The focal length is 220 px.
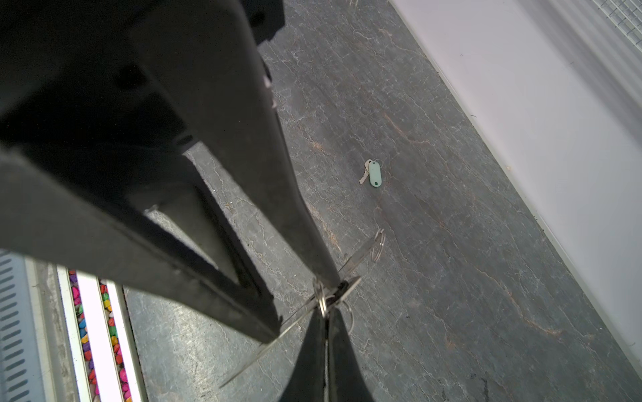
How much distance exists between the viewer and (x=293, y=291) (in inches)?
13.48

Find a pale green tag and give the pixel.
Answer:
(374, 174)

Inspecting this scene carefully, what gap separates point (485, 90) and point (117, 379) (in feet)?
2.548

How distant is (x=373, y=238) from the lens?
1.281 ft

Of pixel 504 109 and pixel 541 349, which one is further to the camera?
pixel 504 109

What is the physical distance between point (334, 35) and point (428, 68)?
23.6cm

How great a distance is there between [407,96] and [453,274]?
1.164 feet

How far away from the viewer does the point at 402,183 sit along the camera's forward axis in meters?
0.434

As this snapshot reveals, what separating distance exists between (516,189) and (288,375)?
546 millimetres

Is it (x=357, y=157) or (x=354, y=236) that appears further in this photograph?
(x=357, y=157)

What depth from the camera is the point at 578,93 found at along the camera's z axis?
0.375 meters

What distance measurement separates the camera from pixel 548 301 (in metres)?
0.412

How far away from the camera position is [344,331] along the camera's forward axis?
0.082 meters

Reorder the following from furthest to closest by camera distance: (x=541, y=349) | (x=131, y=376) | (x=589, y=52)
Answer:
(x=541, y=349)
(x=589, y=52)
(x=131, y=376)

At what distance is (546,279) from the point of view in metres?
0.424

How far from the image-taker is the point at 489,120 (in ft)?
1.650

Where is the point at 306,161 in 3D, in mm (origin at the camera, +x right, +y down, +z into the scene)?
(-29, -59, 413)

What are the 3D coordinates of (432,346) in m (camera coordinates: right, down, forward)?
(0.173, 0.221, 0.353)
